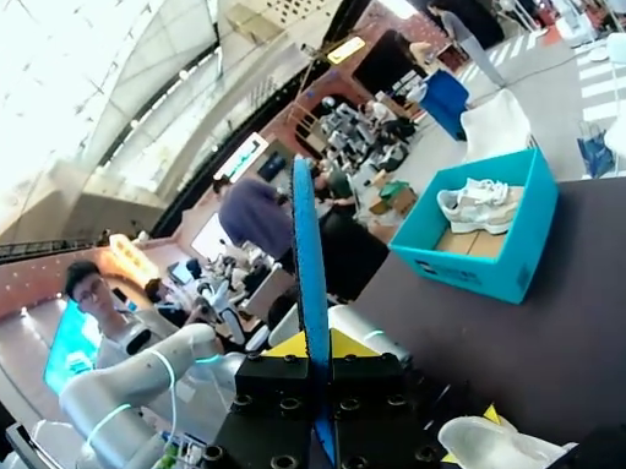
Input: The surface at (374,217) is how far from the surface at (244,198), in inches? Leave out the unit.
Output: 68.0
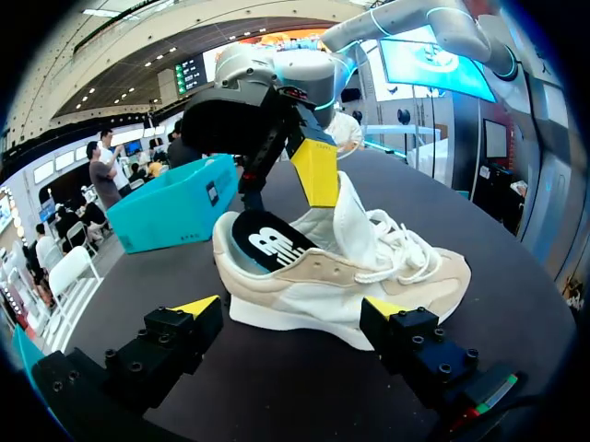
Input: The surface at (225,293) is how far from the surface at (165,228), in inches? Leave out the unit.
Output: 9.4
